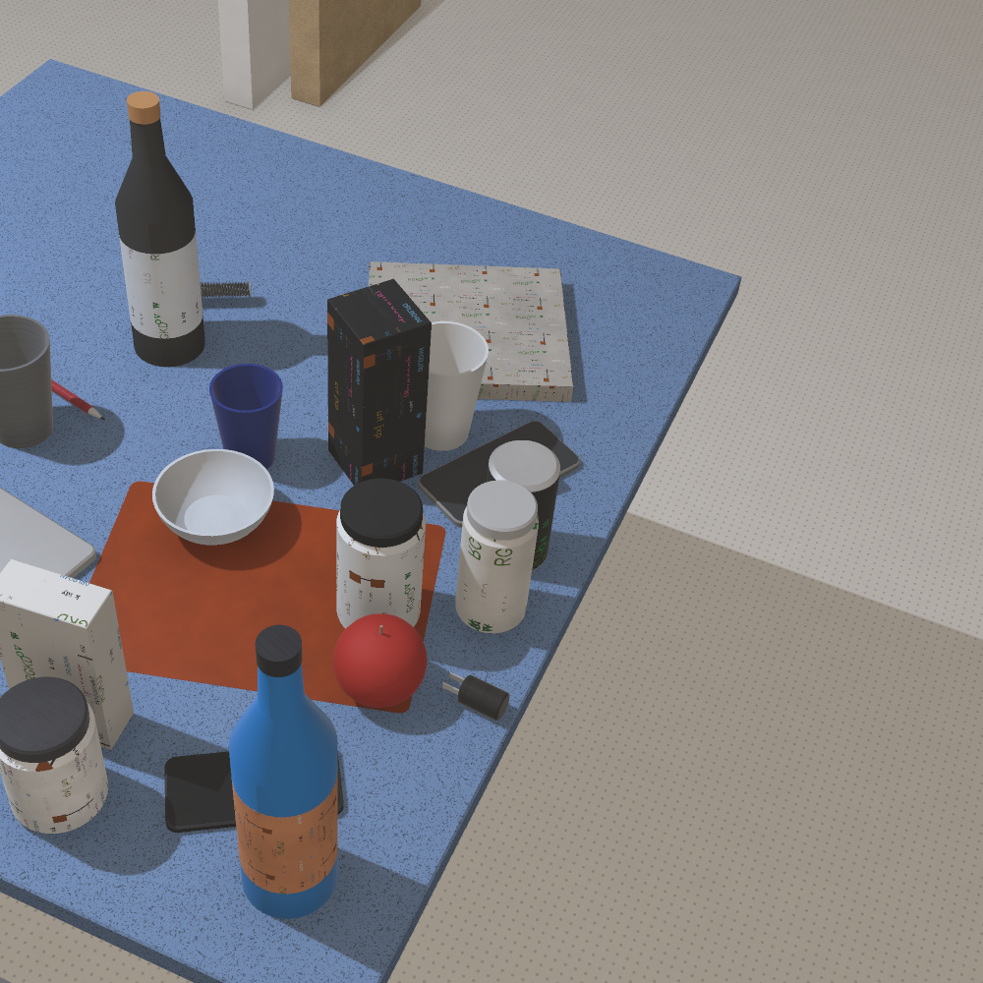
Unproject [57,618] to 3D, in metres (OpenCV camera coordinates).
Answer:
(-0.331, 0.097, 1.113)

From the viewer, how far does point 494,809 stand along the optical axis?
226.0cm

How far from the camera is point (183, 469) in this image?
141.6cm

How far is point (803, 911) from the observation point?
2.18 metres

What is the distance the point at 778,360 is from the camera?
305.4cm

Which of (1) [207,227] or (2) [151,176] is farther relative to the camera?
(1) [207,227]

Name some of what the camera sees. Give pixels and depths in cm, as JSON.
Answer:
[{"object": "bowl", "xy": [213, 495], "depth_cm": 143.1}, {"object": "box", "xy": [377, 382], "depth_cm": 135.2}]

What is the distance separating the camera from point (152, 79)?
3617 millimetres

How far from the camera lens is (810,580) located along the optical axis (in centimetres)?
263.6

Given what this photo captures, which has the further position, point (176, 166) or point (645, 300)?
point (176, 166)

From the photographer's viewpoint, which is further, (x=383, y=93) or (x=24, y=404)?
(x=383, y=93)

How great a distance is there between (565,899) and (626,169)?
1932 millimetres

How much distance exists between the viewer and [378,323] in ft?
4.36

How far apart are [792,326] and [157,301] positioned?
1.92m

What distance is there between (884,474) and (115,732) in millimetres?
1958

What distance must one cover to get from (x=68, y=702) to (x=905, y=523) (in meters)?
1.98

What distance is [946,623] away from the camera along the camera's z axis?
2.59 m

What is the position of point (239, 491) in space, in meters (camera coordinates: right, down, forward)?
(-0.247, 0.000, 1.430)
